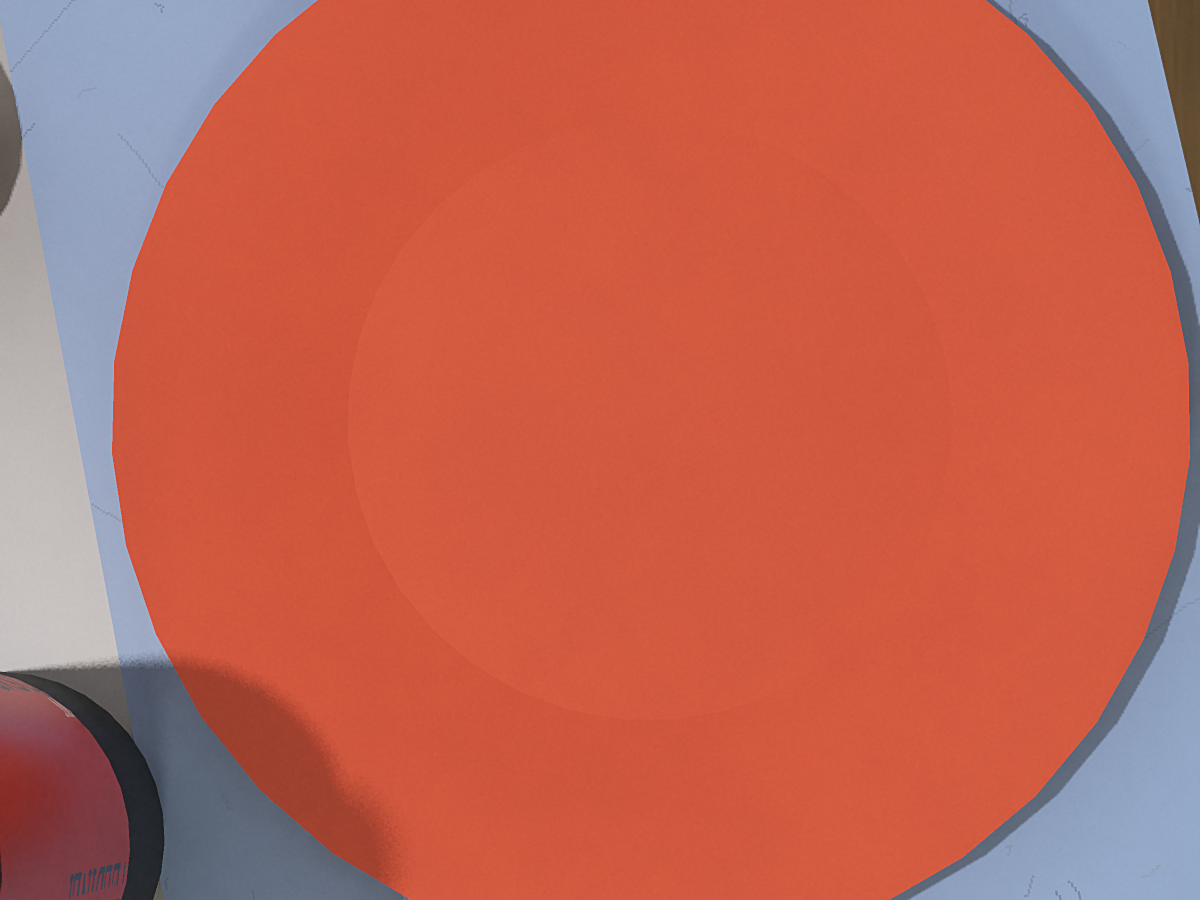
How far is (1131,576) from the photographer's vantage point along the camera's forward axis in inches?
23.36

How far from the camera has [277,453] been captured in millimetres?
610

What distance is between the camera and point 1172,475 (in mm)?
594

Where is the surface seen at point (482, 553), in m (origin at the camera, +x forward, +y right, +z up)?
(0.612, -0.027, -0.023)

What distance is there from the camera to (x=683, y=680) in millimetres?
608

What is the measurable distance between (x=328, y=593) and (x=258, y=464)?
33 mm

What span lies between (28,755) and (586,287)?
17.9cm

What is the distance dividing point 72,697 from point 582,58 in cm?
18.4

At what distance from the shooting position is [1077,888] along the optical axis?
60.5cm

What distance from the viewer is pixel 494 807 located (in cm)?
59.8

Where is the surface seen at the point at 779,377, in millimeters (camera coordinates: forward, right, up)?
(614, 41, 16)

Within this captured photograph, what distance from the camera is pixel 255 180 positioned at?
610 mm

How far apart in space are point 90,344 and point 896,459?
18.6 centimetres

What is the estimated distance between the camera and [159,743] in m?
0.614

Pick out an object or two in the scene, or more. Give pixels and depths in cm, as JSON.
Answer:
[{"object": "plate", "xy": [651, 438], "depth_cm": 61.4}]
